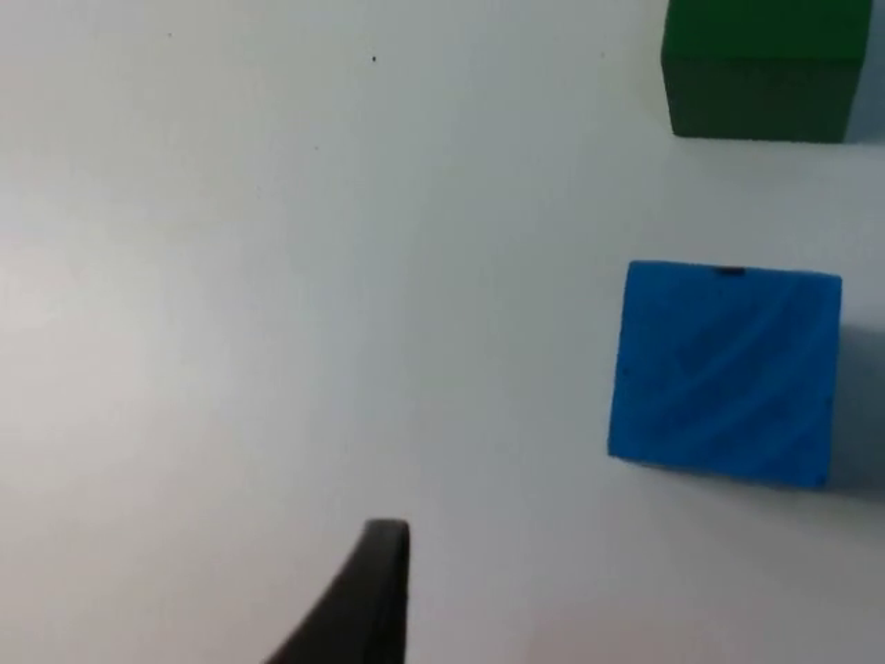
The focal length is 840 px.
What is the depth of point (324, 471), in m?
0.291
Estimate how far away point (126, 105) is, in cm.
35.5
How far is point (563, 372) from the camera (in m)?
0.270
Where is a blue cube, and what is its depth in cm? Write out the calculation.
Position in the image: (726, 371)
Endpoints: (717, 475), (733, 267)
Size in pixels = √((733 - 717)² + (475 - 267)²) = 209 px
True size ≈ 5.0 cm
Depth = focal length × true size / size in pixels = 840 × 5.0 / 209 = 20.1 cm
